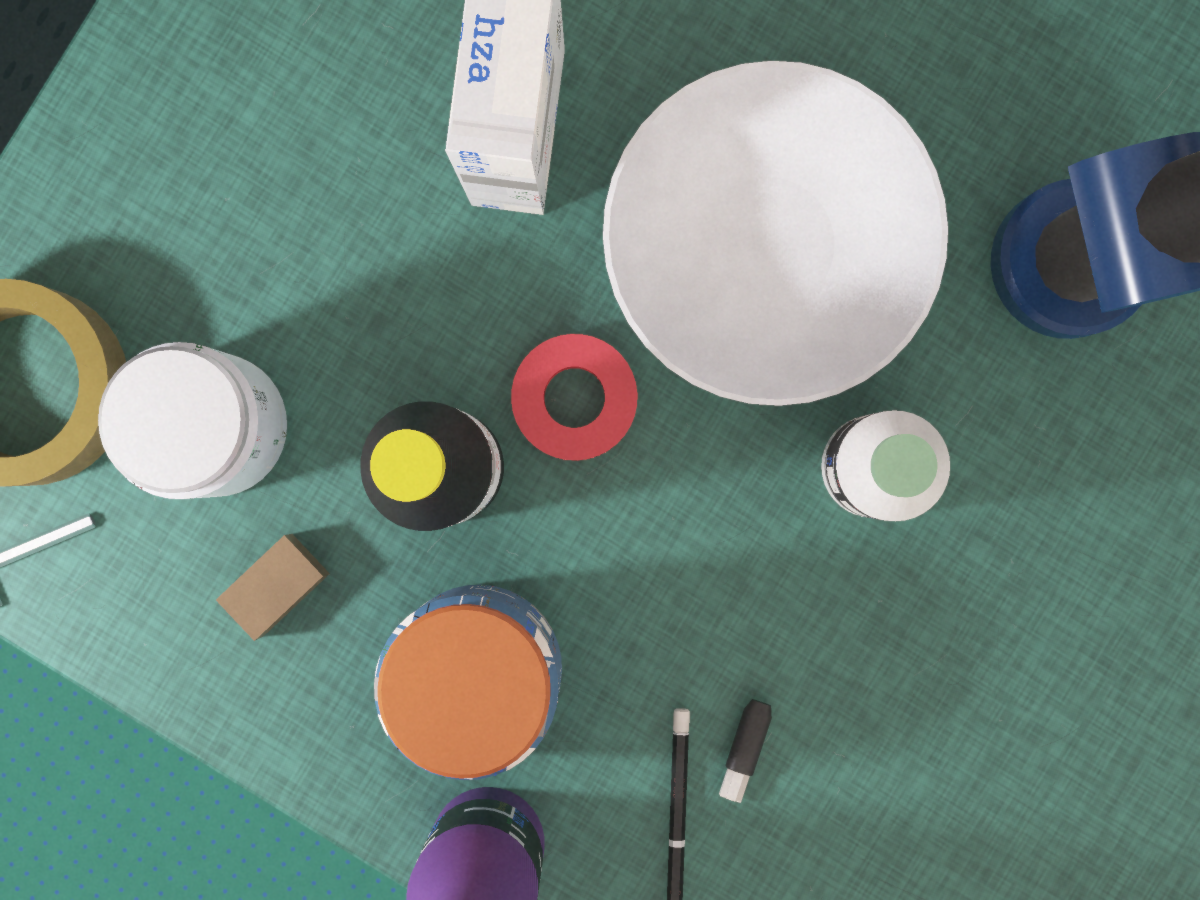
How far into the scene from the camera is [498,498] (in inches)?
42.67

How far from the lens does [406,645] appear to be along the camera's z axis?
0.961 metres

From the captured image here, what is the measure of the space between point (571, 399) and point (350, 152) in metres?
0.175

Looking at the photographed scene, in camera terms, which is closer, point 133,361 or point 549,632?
point 133,361

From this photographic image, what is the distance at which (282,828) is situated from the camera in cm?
197.8

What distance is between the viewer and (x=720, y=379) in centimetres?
104.5

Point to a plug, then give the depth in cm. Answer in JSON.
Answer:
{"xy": [746, 749], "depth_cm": 106.8}

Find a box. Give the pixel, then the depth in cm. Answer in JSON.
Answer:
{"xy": [506, 101], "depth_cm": 90.0}

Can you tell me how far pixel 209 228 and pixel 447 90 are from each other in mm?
146

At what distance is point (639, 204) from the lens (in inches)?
41.66

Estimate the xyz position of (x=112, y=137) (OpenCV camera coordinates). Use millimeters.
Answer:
(-258, -165, 1086)

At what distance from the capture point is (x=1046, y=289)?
1050mm

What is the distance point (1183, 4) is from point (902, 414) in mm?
285

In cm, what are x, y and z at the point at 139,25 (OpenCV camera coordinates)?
(-24.4, -22.5, 108.6)

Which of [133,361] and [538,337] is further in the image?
[538,337]

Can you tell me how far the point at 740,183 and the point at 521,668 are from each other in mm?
293

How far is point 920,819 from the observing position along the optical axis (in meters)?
1.082

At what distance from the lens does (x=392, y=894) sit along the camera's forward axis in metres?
1.977
